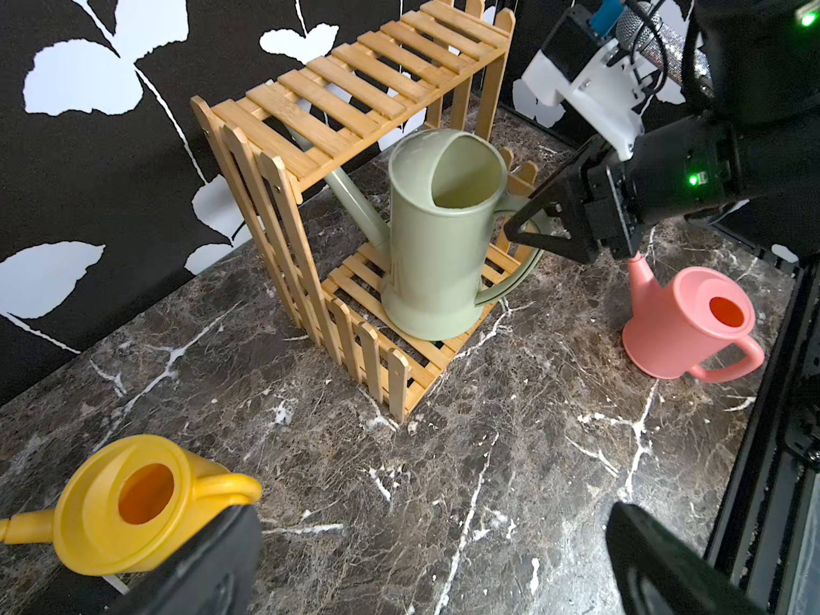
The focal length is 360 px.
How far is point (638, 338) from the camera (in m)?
0.493
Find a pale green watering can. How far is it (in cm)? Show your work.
Pixel: (448, 171)
Edges: (403, 139), (481, 309)
Size in the image = sqrt((481 - 403)^2 + (309 - 139)^2) = 187 px
Physical size ≈ 19.9 cm
Distance = focal length * physical size / size in the image = 360 * 19.9 / 187 = 38.3 cm
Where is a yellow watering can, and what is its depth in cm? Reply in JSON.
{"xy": [146, 491], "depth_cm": 30.4}
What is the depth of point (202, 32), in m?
0.385
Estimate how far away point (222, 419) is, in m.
0.433
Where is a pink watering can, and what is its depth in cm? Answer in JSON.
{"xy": [693, 316], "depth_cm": 41.5}
